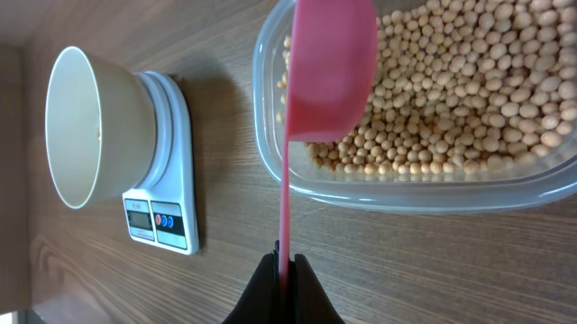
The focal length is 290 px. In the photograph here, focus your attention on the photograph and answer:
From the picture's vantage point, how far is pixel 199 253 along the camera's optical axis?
1.111 ft

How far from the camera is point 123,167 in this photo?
281 mm

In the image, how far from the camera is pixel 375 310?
0.210 metres

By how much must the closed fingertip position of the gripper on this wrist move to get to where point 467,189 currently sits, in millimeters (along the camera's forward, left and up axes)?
(14, -69, 24)

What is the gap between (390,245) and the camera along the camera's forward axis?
202 millimetres

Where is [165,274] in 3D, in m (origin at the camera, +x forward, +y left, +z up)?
(0.387, 0.160, -0.151)

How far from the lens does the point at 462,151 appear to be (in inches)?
5.59

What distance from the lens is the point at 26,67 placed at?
32.34 inches

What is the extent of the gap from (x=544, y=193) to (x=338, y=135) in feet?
0.241

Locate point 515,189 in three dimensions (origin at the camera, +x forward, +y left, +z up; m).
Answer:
(0.102, -0.081, -0.010)

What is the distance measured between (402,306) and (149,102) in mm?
295

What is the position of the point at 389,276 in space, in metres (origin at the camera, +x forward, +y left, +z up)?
(0.203, -0.072, -0.081)

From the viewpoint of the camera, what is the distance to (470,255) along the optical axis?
17.3 cm

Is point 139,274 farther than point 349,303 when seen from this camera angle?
Yes

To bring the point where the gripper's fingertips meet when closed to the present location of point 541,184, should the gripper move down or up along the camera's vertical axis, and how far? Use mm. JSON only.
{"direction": "up", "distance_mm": 27}

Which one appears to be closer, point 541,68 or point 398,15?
point 541,68

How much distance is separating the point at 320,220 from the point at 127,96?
0.216m

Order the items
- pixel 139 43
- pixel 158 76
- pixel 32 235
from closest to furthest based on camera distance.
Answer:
1. pixel 158 76
2. pixel 139 43
3. pixel 32 235

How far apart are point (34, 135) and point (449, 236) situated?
1.002m

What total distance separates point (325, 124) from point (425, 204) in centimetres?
5.3

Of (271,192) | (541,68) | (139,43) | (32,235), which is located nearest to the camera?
(541,68)

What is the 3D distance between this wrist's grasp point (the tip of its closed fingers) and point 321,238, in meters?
0.147

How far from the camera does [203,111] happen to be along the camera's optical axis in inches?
12.88

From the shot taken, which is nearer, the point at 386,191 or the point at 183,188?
the point at 386,191

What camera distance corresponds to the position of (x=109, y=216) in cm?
49.4

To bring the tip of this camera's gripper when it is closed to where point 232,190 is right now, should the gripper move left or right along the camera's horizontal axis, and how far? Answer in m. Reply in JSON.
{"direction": "left", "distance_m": 0.055}

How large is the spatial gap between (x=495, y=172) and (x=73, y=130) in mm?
432
